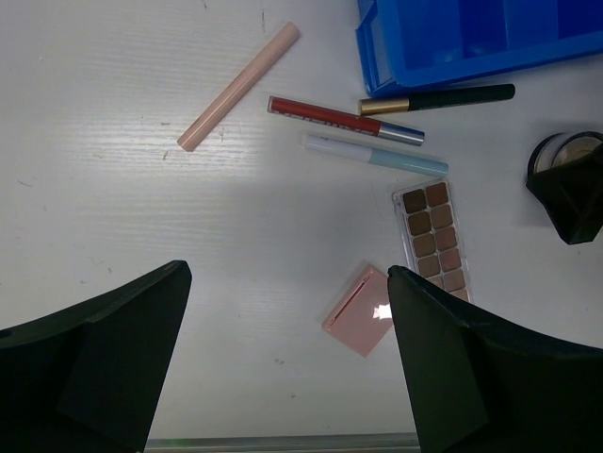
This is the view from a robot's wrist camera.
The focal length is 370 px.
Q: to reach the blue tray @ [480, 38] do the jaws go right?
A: Yes.
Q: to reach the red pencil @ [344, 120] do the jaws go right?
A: Yes.
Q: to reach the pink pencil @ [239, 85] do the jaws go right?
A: No.
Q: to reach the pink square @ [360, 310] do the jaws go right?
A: Yes.
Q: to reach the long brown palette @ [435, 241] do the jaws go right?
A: Yes.
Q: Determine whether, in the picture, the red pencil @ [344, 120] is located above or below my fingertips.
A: Above.
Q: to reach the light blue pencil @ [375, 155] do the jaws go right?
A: Yes.
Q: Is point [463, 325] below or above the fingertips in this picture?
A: Below.
